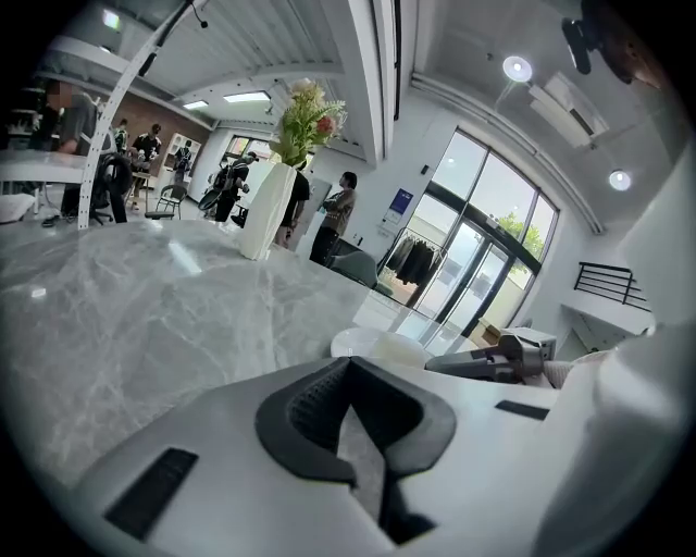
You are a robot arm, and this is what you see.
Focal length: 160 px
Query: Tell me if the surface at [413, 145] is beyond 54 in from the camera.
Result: yes
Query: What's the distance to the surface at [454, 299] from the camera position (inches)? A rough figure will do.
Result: 129
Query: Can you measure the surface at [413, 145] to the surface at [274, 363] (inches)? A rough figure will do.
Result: 158
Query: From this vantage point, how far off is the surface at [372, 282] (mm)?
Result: 1498
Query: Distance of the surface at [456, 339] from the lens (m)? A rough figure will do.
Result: 0.53
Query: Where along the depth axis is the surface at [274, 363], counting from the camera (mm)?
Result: 146
